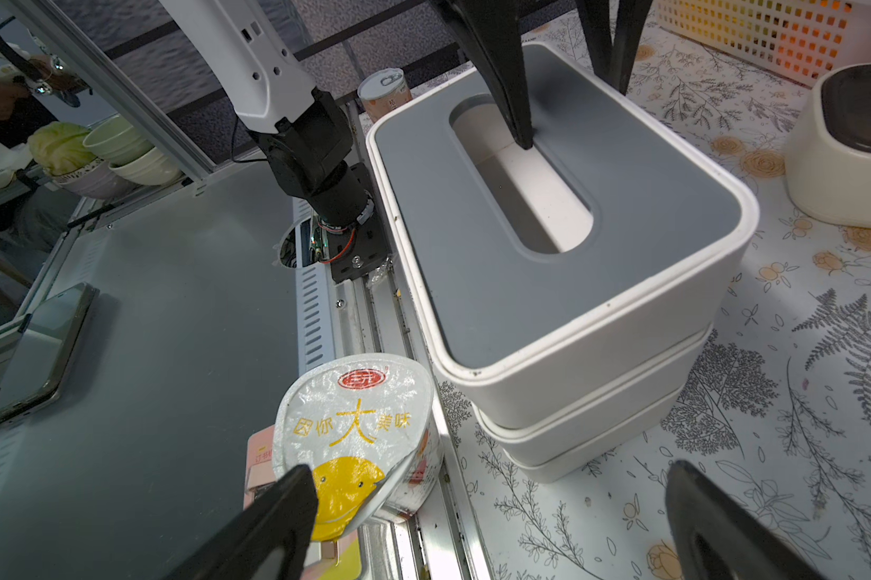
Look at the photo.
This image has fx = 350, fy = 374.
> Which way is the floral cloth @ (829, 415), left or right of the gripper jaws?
I'm going with right.
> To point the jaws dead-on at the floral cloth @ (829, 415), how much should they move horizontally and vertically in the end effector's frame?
Move the gripper 224 millimetres to the right and 90 millimetres down.
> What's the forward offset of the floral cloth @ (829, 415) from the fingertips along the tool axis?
Around 111 millimetres to go.
